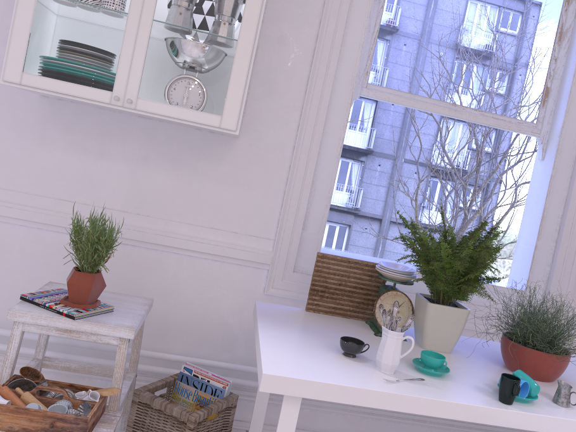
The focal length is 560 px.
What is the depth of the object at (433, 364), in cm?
178.3
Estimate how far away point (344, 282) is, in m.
2.218
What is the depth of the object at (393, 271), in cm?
215.7
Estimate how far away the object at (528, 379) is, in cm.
172.5
